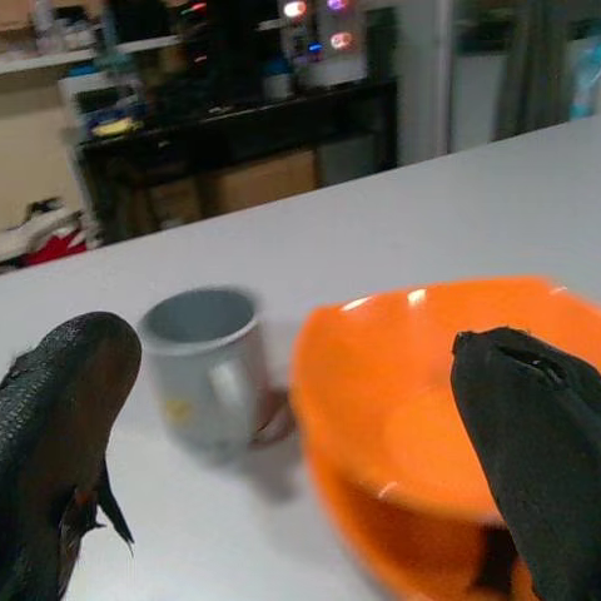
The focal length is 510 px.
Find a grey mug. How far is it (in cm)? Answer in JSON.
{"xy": [203, 363], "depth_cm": 28.2}
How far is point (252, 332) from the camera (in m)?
0.29
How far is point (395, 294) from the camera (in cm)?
33.3
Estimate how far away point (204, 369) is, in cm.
28.4
